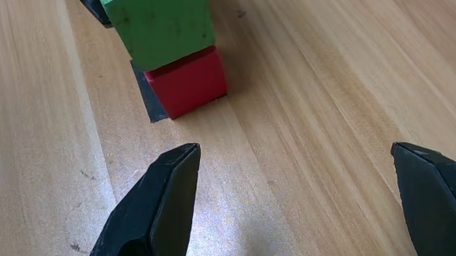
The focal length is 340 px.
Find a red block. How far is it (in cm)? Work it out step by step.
Pixel: (187, 81)
Opposite edges: (157, 97), (223, 70)
Size in pixels = sqrt((223 - 157)^2 + (97 - 70)^2) = 71 px
True size: about 3.9 cm
Distance from the camera = focal length * true size / size in pixels = 340 * 3.9 / 71 = 18.7 cm
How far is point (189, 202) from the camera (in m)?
0.109
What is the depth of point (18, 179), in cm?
19.0
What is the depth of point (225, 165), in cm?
18.9
